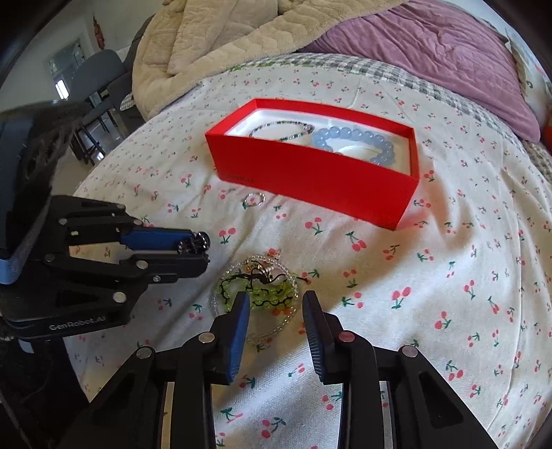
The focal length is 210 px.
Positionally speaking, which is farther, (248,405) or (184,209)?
(184,209)

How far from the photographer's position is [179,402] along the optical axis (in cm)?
4.6

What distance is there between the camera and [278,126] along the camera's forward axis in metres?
0.20

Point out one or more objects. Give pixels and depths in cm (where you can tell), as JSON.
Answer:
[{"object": "black hair clip", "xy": [196, 243], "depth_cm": 14.5}, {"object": "small silver ring", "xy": [254, 199]}, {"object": "red box", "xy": [310, 173], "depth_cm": 15.3}, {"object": "beige blanket", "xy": [224, 41]}, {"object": "purple pillow", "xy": [431, 48]}, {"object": "clear bead bracelet", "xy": [295, 286]}]

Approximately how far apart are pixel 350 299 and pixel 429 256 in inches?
2.60

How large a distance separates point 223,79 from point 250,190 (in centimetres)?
42.1

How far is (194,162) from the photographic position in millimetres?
227

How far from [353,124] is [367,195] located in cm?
9.0

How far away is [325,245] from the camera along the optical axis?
0.513ft

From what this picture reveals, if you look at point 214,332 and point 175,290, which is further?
point 175,290

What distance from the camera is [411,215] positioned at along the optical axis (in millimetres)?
161

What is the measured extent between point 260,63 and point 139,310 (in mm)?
539

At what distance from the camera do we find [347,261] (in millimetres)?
146

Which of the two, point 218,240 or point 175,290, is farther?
point 218,240

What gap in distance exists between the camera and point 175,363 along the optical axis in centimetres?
6.5

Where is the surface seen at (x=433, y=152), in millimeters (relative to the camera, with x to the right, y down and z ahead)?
(193, -111, 192)

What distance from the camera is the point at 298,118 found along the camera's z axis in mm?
197

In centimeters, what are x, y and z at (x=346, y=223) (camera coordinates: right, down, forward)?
(5.6, -1.6, 16.5)
